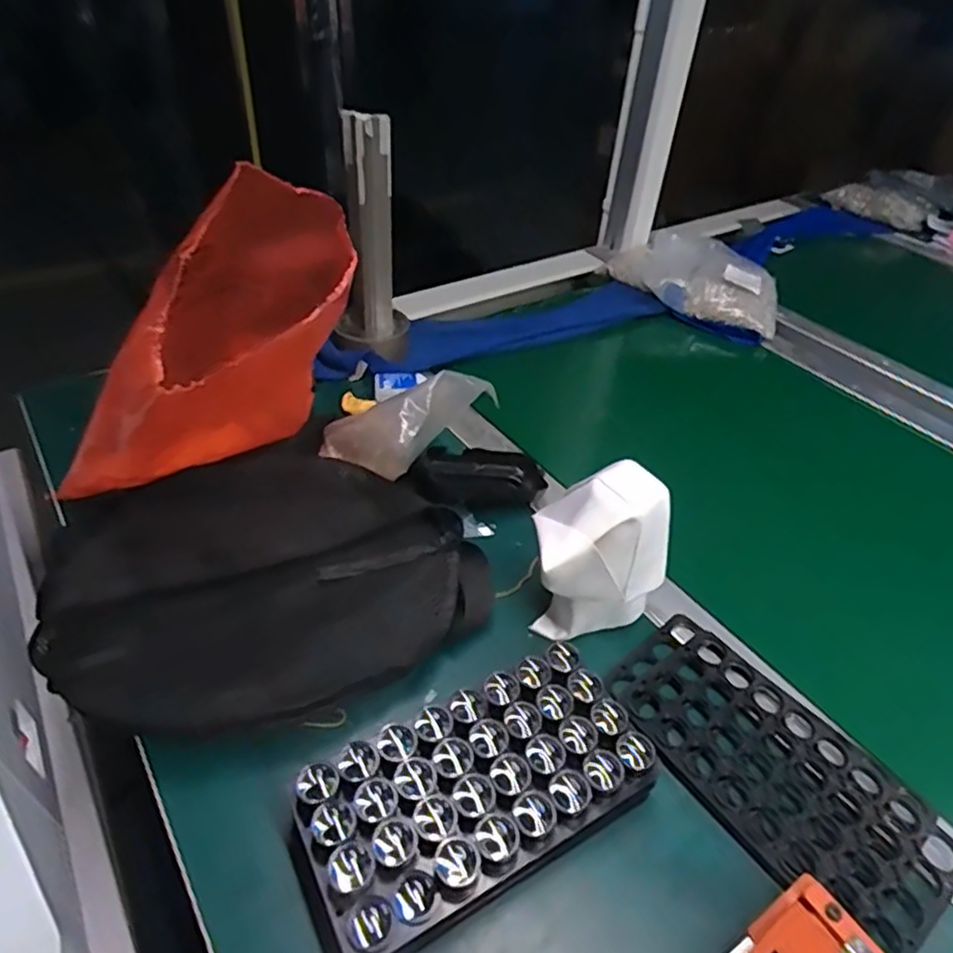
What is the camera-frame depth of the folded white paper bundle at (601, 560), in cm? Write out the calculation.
Opposite edges: (612, 463), (611, 630)
Physical size across the view ≈ 12.1 cm
Apparent size = sqrt((612 - 611)^2 + (630 - 463)^2) = 167 px
Focal length ≈ 650 px
Distance from the camera = focal length * physical size / apparent size = 650 * 12.1 / 167 = 47.1 cm
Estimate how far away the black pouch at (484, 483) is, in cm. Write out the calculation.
Opposite edges: (403, 478), (546, 484)
Physical size across the view ≈ 13.1 cm
Apparent size = sqrt((546 - 403)^2 + (484 - 478)^2) = 143 px
Distance from the camera = focal length * physical size / apparent size = 650 * 13.1 / 143 = 59.5 cm
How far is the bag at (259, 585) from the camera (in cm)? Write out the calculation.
Opposite edges: (29, 658), (460, 520)
Physical size across the view ≈ 33.5 cm
Apparent size = sqrt((460 - 29)^2 + (658 - 520)^2) = 453 px
Distance from the camera = focal length * physical size / apparent size = 650 * 33.5 / 453 = 48.1 cm
